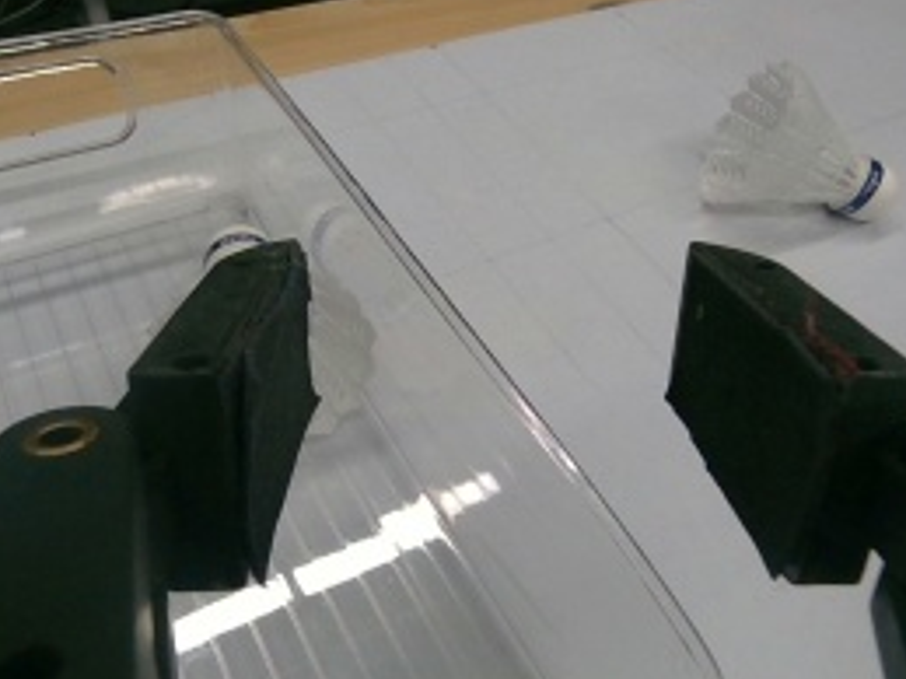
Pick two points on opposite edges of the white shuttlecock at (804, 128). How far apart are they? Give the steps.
True span ≈ 4.8 cm
Opposite edges: (795, 201), (810, 83)
Span in pixels = √((810 - 795)² + (201 - 83)²) = 119 px
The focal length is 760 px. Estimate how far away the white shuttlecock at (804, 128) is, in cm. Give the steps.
Depth = focal length · true span / span in pixels = 760 · 4.8 / 119 = 30.7 cm
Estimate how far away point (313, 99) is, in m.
0.36
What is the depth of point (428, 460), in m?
0.24
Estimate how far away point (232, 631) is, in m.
0.20
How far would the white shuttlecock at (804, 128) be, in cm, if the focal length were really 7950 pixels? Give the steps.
Depth = focal length · true span / span in pixels = 7950 · 4.8 / 119 = 320.7 cm
